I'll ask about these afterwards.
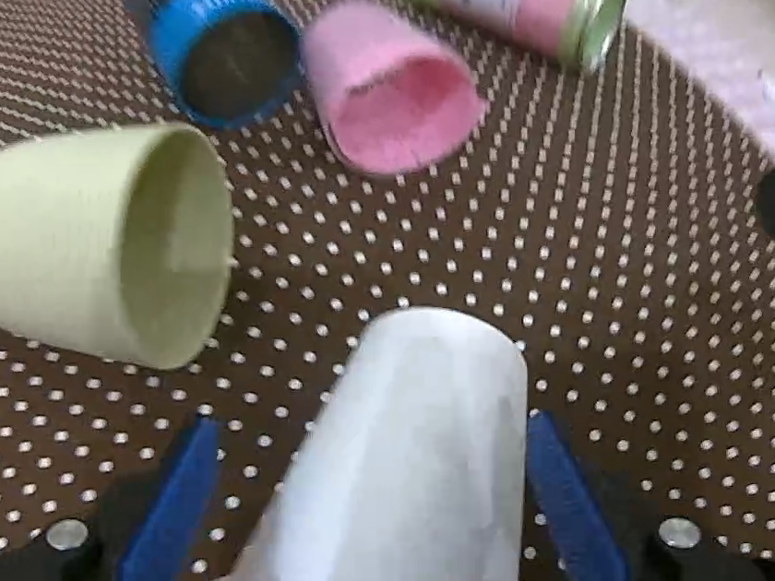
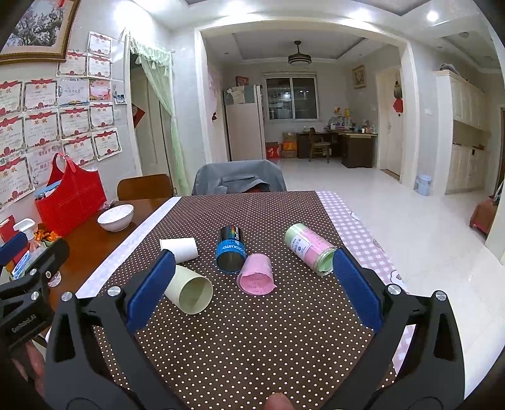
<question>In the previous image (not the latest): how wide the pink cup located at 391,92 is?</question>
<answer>61 millimeters</answer>
